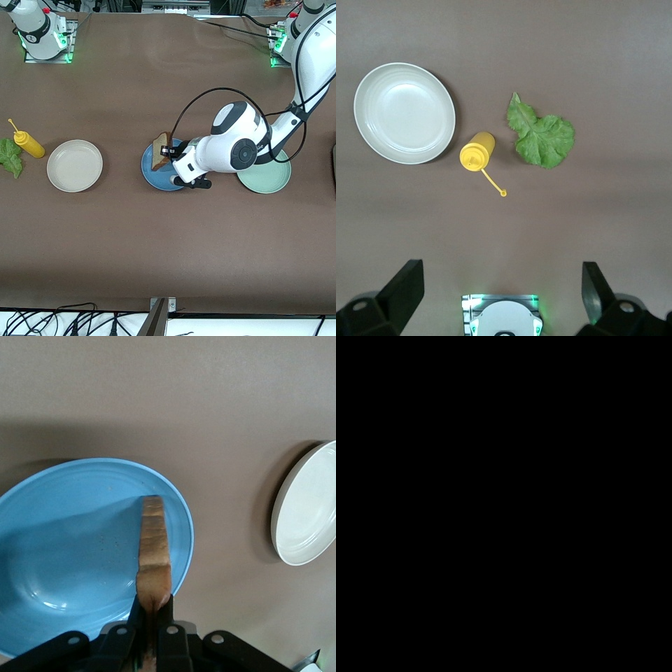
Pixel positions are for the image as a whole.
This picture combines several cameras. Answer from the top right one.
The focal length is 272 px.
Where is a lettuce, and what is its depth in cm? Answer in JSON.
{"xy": [542, 139], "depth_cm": 56.2}
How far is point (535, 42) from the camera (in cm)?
51.7
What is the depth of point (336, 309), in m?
0.693
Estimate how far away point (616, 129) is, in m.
0.569
